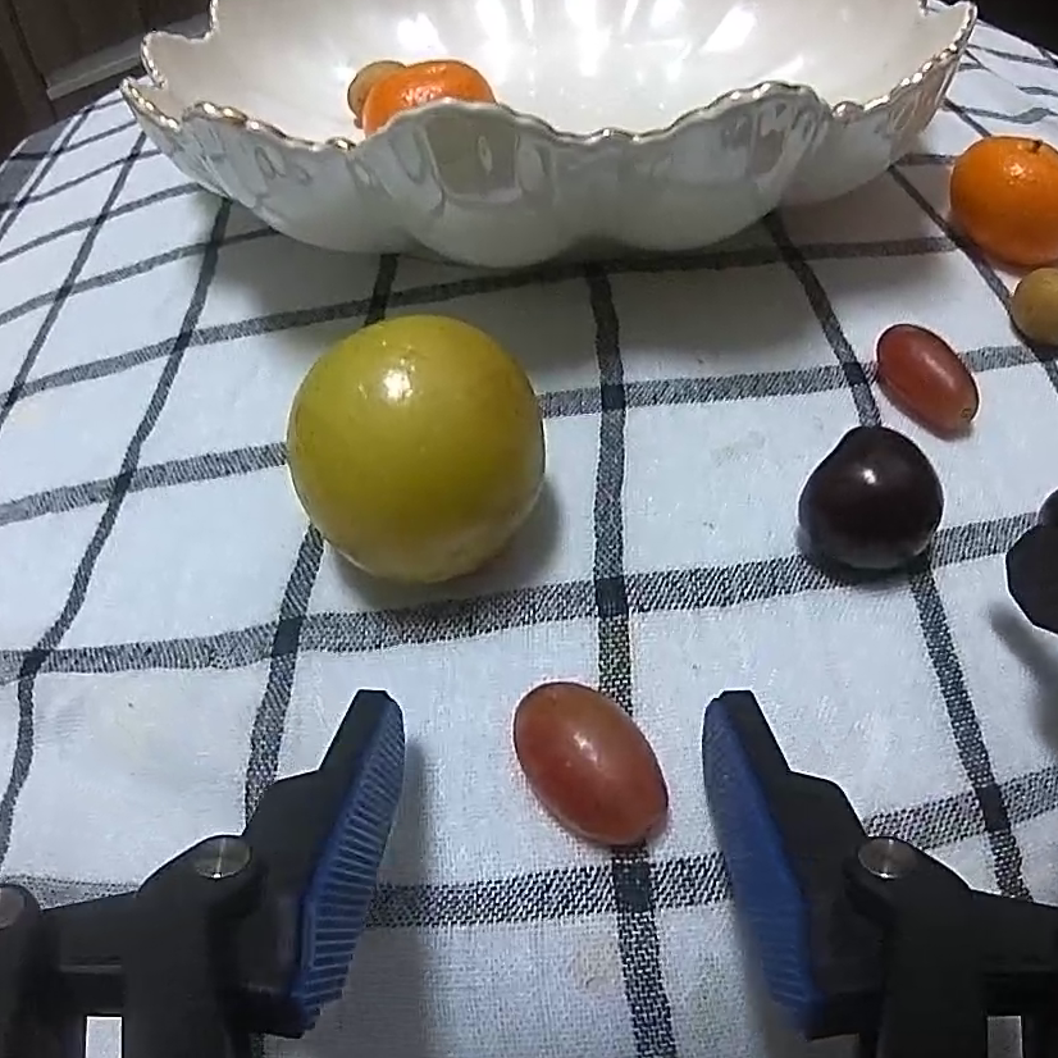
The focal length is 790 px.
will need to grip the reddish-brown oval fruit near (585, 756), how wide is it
0.7 inches
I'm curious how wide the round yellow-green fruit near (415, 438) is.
1.8 inches
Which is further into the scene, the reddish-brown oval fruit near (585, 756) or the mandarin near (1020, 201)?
The mandarin
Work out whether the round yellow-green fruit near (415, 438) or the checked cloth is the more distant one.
The checked cloth
